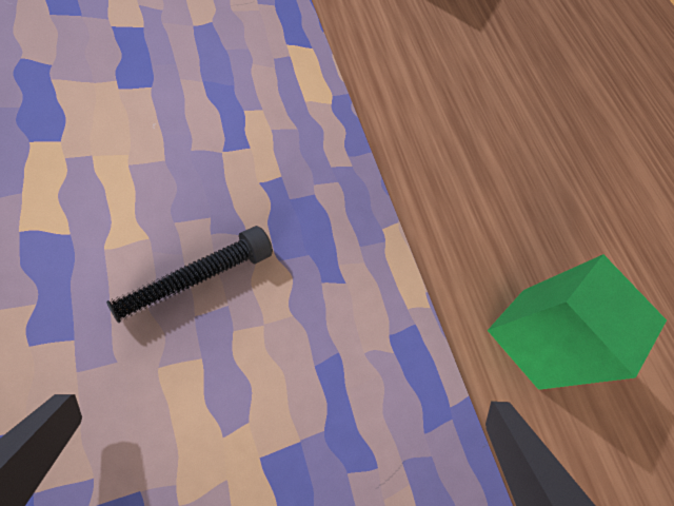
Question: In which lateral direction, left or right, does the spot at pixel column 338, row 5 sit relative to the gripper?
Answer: right

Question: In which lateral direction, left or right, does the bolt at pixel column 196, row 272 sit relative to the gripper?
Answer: left

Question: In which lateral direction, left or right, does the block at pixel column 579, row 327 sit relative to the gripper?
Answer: right

